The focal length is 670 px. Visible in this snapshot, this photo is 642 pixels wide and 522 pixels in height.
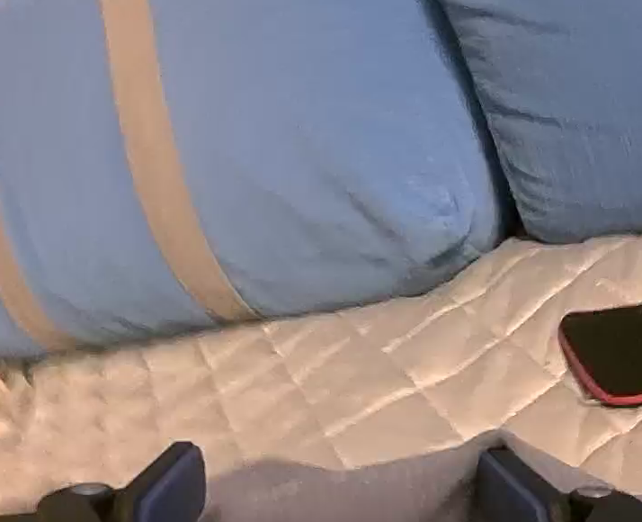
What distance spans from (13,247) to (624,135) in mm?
461

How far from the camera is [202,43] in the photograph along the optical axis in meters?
0.394

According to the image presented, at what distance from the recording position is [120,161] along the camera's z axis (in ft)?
1.450

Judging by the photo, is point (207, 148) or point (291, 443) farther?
point (207, 148)

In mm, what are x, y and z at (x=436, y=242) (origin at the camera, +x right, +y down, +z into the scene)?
(61, -10, 353)

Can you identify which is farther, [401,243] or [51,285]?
[51,285]

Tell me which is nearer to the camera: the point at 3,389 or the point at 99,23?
the point at 99,23

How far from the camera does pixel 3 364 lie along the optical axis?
0.603m

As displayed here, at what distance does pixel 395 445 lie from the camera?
10.59 inches

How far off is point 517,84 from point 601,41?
4.9cm

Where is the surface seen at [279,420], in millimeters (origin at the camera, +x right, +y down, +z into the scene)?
(-22, 82, 338)

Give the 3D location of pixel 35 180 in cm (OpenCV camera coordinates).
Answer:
(-22.1, -6.4, 48.5)

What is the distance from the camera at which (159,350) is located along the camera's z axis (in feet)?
1.656

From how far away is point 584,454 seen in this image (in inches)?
8.75

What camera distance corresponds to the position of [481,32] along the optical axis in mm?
315

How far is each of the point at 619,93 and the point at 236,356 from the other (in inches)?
11.27

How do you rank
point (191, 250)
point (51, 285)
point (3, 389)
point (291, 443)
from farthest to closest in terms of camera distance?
point (3, 389) > point (51, 285) > point (191, 250) > point (291, 443)

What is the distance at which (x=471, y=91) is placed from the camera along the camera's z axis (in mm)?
355

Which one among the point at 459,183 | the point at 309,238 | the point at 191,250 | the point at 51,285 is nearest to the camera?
the point at 459,183

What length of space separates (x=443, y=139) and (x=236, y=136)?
0.123 metres

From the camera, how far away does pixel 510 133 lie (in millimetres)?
328

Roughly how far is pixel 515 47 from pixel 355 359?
0.177 m

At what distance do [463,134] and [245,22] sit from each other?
14.4cm
